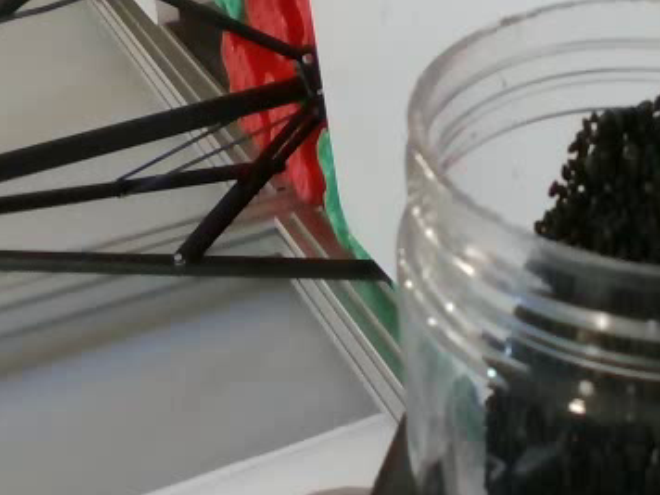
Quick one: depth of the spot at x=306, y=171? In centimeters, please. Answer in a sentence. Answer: Looking through the camera, the spot at x=306, y=171 is about 110.4 centimeters away.
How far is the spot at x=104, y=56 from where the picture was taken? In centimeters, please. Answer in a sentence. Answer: The distance from the camera to the spot at x=104, y=56 is 191.7 centimeters.
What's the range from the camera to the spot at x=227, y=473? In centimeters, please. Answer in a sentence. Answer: The spot at x=227, y=473 appears at a camera distance of 94.0 centimeters.
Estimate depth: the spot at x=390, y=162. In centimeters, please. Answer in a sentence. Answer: Measured from the camera, the spot at x=390, y=162 is 69.9 centimeters away.
